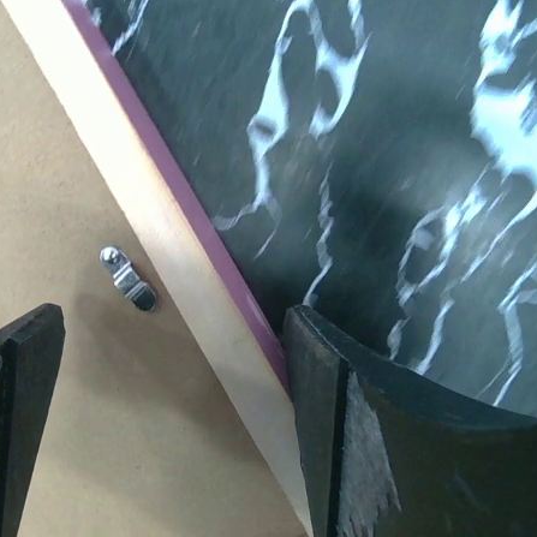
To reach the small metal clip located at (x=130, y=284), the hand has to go left.
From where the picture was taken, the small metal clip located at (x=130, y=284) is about 16 cm away.
